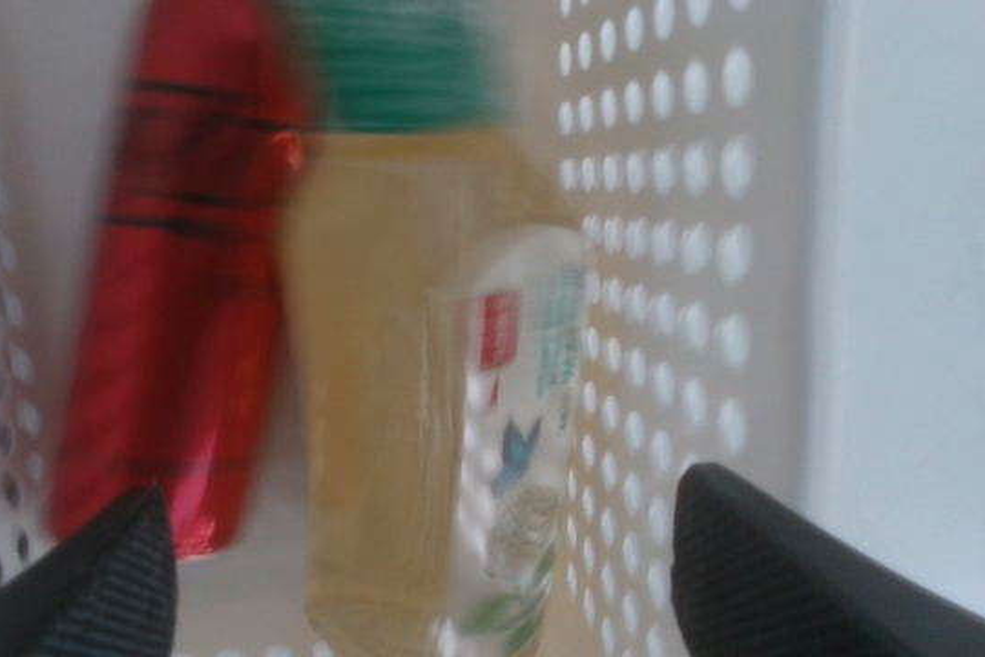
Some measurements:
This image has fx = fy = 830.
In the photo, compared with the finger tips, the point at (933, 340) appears higher.
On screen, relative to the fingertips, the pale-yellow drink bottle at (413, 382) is higher.
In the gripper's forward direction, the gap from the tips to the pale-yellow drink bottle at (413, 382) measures 5 cm.
